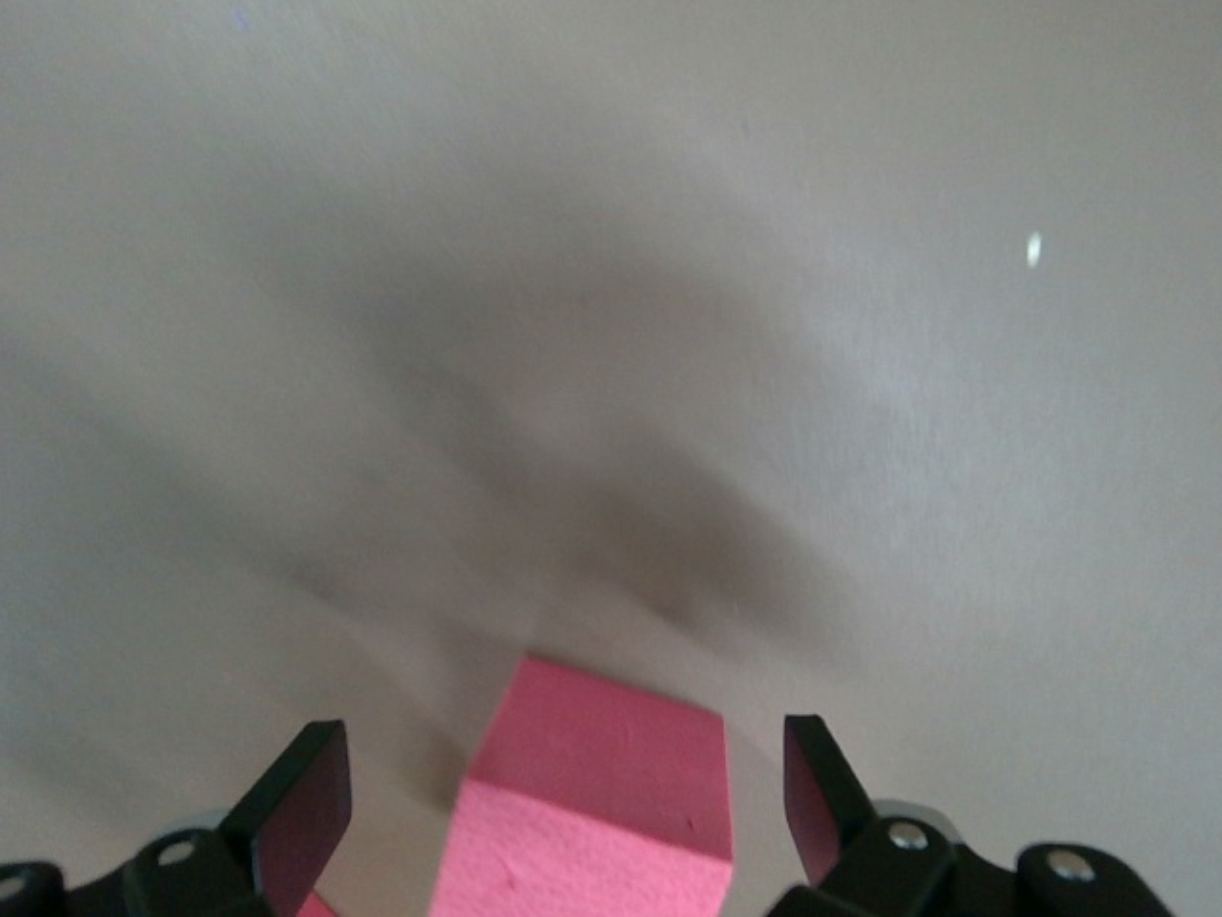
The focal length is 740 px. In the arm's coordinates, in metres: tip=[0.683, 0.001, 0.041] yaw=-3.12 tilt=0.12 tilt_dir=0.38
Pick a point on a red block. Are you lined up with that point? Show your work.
Red block: at (592, 812)
Spot straight below the gripper: (593, 650)
Offset right in the image ≈ 0.006 m
Offset up in the image ≈ -0.019 m
Image right, in the arm's axes = (cos(yaw), sin(yaw)) = (cos(-3.12), sin(-3.12)) = (-1.000, -0.022)
Image up, in the arm's axes = (-sin(yaw), cos(yaw)) = (0.022, -1.000)
Move = offset right × image right + offset up × image up = 0.006 × (-1.000, -0.022) + (-0.019) × (0.022, -1.000) = (-0.006, 0.019) m
Goal = tip + move = (0.683, 0.001) + (-0.006, 0.019) = (0.677, 0.020) m
Distance to move = √((-0.006)² + 0.019²) = 0.01992 m
Lined up (within 0.02 m)? 0.01992 < 0.02, so yes
